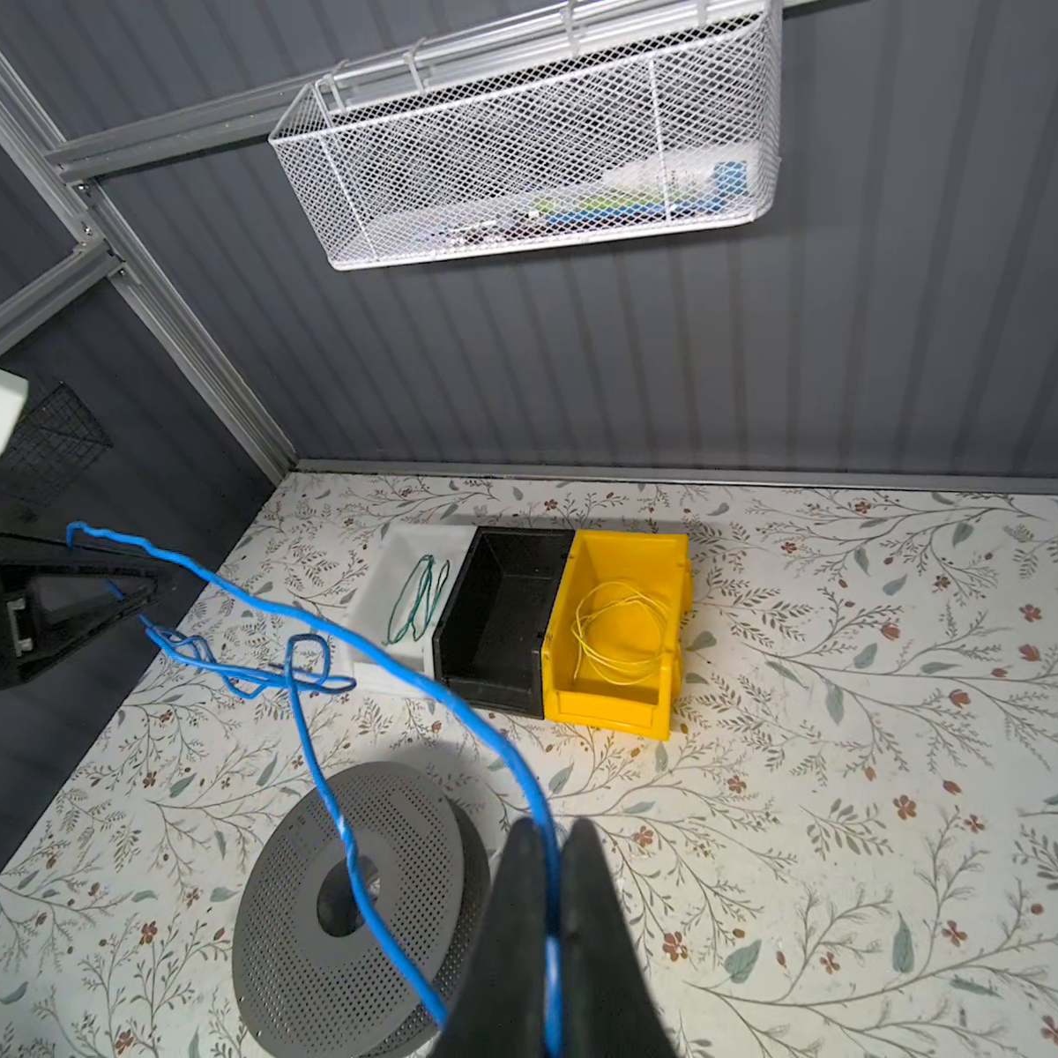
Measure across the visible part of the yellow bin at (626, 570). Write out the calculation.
Real size ≈ 18.5 cm
Edge pixels: (604, 727), (629, 532)
Size in pixels = sqrt((629 - 604)^2 + (727 - 532)^2) = 197 px
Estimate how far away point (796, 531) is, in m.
0.659
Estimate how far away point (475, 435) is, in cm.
87.1
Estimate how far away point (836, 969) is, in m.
0.421
